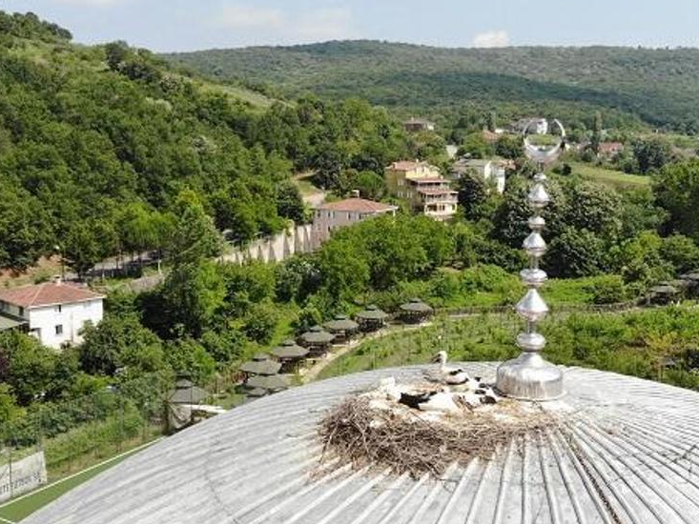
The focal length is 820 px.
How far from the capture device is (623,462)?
7.22m

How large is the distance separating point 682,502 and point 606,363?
27.7 meters

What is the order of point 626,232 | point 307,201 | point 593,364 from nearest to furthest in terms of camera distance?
1. point 593,364
2. point 626,232
3. point 307,201

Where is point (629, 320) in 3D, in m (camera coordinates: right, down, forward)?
(14.86, 3.11, 43.39)

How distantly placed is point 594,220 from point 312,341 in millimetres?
29122

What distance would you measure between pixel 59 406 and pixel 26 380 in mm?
7491

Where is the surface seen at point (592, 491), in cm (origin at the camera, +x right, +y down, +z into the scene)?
(202, 191, 683)

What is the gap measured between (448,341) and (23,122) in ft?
140

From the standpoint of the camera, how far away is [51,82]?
77.9 m

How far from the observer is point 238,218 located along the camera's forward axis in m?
65.5

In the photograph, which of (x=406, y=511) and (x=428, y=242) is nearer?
(x=406, y=511)

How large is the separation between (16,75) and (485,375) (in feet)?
251

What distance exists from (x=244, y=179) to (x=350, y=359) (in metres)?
35.8

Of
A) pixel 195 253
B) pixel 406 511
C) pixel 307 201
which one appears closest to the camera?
pixel 406 511

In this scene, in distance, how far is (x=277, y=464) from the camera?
304 inches

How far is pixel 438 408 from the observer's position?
25.8 feet

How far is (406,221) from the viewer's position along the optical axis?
58.6 m

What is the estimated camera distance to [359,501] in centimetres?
686

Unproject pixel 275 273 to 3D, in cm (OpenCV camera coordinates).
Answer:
(-469, 75, 5183)

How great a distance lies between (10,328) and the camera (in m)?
42.6

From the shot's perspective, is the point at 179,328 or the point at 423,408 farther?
the point at 179,328

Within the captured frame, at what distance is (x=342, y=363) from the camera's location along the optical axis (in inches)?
1593

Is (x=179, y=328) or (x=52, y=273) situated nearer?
(x=179, y=328)
